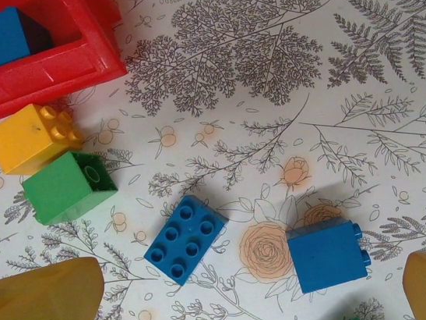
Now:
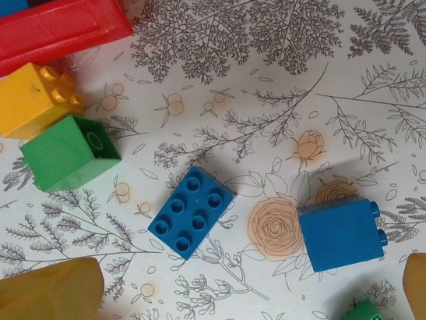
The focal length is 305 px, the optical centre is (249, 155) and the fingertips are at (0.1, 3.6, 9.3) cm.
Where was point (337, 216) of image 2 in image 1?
[322, 238]
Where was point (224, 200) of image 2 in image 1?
[216, 227]
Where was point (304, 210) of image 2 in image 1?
[292, 233]
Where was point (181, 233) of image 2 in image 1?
[175, 260]
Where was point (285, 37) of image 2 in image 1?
[268, 70]
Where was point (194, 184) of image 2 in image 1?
[187, 213]
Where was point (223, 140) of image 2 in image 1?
[213, 168]
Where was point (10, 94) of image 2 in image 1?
[12, 133]
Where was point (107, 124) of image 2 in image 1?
[104, 157]
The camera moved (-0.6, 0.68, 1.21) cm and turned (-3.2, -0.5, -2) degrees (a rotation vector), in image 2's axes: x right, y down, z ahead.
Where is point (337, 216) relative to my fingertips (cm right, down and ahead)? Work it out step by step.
Match in image 1: (322, 238)
Lens distortion: small
Without the rotation = (322, 238) rotated by (3.2, 0.5, 2) degrees = (321, 223)
Shift in x = 321 − 337 = -16 px
Pixels from centre = 321 − 249 = 72 px
Depth = (focal length × move right − pixels from centre × move ahead) ÷ shift = (305 × (-0.6) − 72 × 1.21) ÷ (-16) = (-183 − 87.12) ÷ (-16) = -270.12 ÷ (-16) = 16.9 cm
Right of the camera = (x − centre x) × depth ÷ focal length = (337 − 249) × 16.9 ÷ 305 = 4.9 cm
Down from the camera = (y − centre y) × depth ÷ focal length = (216 − 155) × 16.9 ÷ 305 = 3.4 cm
From the fingertips = (right, down, depth) − fingertips = (4.9, 3.4, 16.9) − (0.1, 3.6, 9.3) = (4.8, -0.2, 7.6) cm
Between the fingers? no
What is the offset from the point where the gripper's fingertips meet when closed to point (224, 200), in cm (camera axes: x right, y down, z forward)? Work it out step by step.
Match in image 1: (216, 227)
Lens distortion: small
Without the rotation = (216, 227) rotated by (3.2, 0.5, 2) degrees = (217, 208)
Shift in y = 208 − 200 = 8 px, too small to triangulate
Depth by eye ≈ 18.1 cm
Right of the camera = (x − centre x) × depth ÷ focal length = (224 − 249) × 18.1 ÷ 305 = -1.5 cm
Down from the camera = (y − centre y) × depth ÷ focal length = (200 − 155) × 18.1 ÷ 305 = 2.7 cm
From the fingertips = (right, down, depth) − fingertips = (-1.5, 2.7, 18.1) − (0.1, 3.6, 9.3) = (-1.6, -0.9, 8.8) cm
Between the fingers? no
